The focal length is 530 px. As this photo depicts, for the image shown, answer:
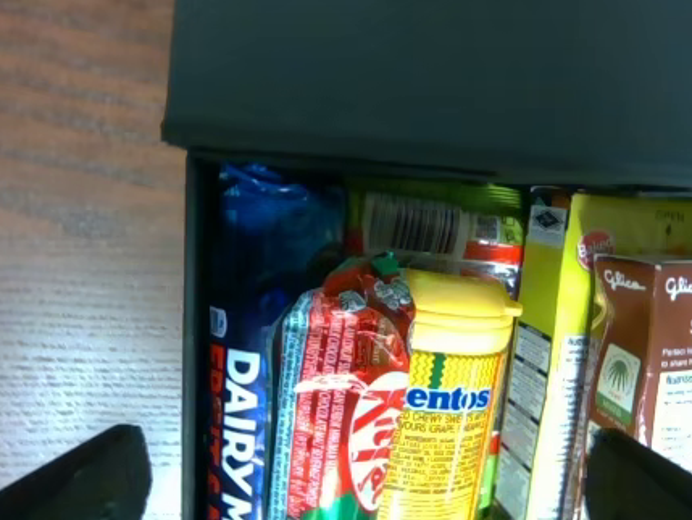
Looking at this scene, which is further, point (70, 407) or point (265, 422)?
point (70, 407)

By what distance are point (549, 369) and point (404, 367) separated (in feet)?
0.22

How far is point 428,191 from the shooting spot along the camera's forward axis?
0.19m

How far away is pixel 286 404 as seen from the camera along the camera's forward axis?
0.13 meters

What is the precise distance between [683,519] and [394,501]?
0.09 metres

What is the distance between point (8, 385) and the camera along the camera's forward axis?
193 millimetres

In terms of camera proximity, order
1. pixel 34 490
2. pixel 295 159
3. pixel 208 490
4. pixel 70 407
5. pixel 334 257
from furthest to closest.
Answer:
1. pixel 70 407
2. pixel 334 257
3. pixel 208 490
4. pixel 295 159
5. pixel 34 490

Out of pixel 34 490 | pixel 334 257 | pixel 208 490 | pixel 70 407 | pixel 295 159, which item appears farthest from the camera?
pixel 70 407

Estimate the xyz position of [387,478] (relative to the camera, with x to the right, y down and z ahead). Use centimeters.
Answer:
(1.2, 6.0, 14.2)

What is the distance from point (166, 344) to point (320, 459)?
0.10 m

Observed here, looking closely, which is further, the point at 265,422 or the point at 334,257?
the point at 334,257

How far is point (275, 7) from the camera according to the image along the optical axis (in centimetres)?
12.7

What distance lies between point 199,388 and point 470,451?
7.7cm

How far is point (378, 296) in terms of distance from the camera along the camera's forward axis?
0.416 feet

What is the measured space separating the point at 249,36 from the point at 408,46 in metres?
0.04

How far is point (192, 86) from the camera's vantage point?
11.6 cm

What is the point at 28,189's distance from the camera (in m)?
0.18

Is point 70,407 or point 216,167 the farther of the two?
point 70,407

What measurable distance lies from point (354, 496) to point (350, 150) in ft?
0.28

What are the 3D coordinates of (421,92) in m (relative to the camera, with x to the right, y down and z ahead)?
(0.019, -0.041, 0.130)

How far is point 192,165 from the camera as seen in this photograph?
117mm

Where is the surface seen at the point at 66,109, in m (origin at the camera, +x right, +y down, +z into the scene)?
(-0.095, -0.051, 0.182)

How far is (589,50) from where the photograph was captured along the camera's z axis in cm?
14.6
